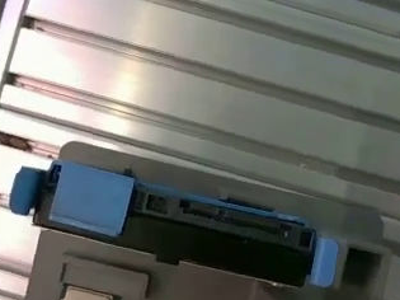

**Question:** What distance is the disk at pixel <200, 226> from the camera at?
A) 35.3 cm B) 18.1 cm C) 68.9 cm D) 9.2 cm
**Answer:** B) 18.1 cm

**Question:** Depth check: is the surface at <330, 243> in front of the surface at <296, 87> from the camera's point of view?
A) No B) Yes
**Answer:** B) Yes

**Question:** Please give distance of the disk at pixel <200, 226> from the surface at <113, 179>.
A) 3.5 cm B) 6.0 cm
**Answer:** A) 3.5 cm

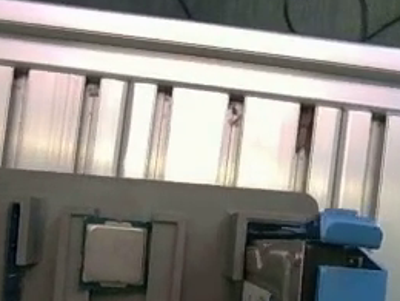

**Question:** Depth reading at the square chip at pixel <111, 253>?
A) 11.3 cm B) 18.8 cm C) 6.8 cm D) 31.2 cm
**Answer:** D) 31.2 cm

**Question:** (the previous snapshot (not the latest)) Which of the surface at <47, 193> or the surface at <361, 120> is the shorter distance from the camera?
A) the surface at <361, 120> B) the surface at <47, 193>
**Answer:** B) the surface at <47, 193>

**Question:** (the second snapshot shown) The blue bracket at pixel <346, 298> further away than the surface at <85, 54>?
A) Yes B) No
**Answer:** B) No

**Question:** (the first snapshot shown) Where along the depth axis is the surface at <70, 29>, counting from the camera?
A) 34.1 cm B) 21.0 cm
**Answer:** A) 34.1 cm

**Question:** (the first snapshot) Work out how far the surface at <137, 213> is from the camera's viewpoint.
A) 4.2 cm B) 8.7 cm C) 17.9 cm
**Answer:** C) 17.9 cm

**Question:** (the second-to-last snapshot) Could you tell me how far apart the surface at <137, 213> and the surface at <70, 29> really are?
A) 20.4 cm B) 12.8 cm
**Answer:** A) 20.4 cm

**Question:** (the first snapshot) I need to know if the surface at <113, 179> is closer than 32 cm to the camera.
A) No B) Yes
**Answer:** B) Yes

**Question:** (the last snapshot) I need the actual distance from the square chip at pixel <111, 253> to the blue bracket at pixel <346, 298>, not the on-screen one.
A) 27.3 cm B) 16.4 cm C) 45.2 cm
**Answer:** B) 16.4 cm

